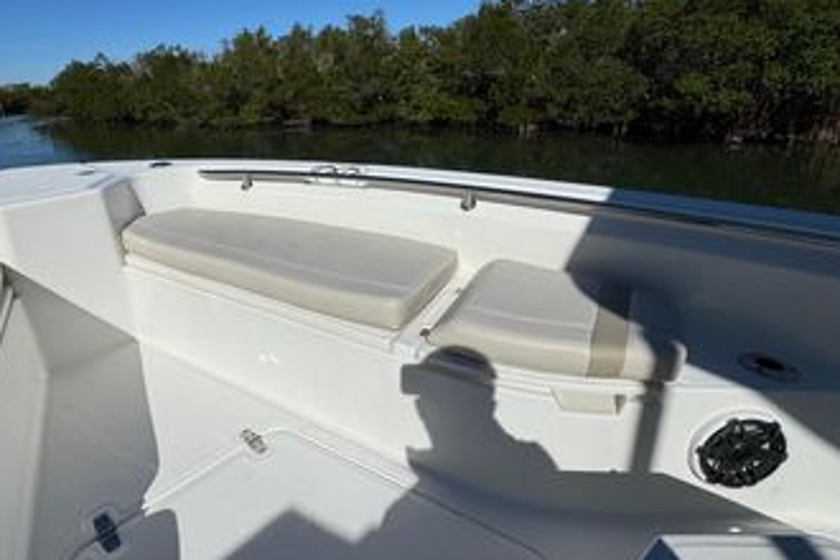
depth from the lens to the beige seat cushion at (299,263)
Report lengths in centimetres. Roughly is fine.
That's 164 cm.
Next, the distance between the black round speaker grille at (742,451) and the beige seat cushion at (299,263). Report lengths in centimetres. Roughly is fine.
The distance is about 109 cm.
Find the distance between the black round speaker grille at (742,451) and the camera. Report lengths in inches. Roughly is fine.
Estimated at 45 in.
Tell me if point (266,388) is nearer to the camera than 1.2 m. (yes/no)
no
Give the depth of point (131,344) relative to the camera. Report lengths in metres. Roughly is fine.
Its depth is about 2.16 m.
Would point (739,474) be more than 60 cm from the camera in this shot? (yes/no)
yes
